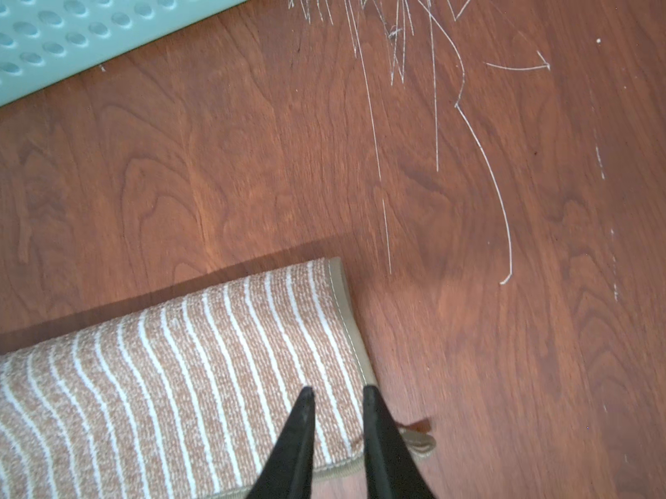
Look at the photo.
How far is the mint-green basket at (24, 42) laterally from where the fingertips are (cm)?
18.6 to the left
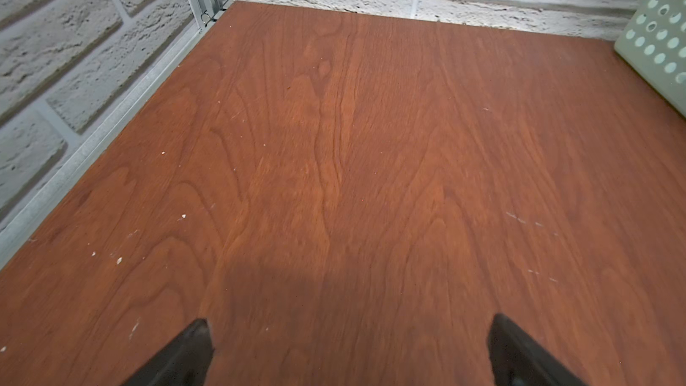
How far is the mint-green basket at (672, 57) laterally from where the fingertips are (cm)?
30.5 to the right
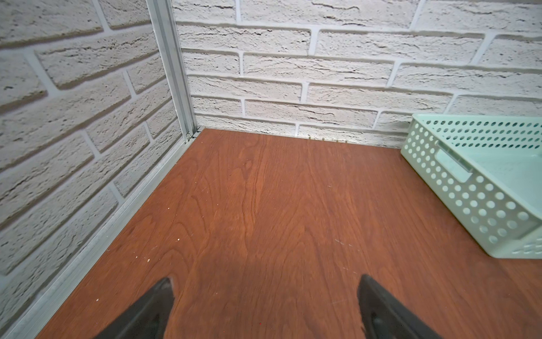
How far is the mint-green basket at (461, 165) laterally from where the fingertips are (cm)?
28.6 to the right
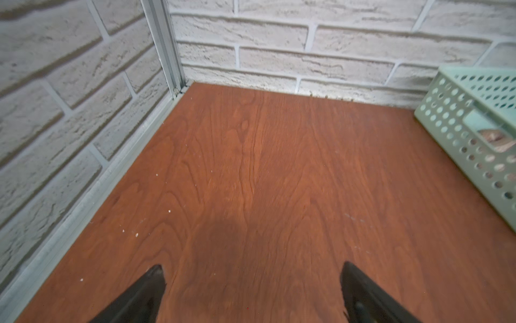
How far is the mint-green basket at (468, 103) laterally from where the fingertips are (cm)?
32.1 to the right
